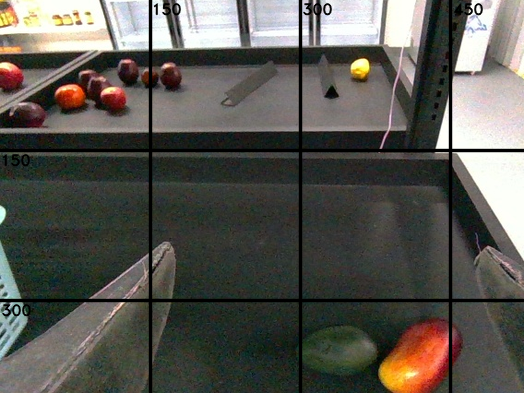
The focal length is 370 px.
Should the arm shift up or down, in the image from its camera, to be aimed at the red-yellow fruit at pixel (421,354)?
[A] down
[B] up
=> [A] down
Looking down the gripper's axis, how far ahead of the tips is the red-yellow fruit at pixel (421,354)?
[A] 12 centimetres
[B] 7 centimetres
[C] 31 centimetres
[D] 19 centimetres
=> [D] 19 centimetres
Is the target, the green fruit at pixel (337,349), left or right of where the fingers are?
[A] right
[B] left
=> [A] right
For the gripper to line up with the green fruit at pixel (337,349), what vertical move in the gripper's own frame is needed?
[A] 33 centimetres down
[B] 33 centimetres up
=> [A] 33 centimetres down
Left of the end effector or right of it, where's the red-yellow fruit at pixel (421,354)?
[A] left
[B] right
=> [B] right
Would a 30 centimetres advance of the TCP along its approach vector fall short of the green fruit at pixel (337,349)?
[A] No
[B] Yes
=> [A] No
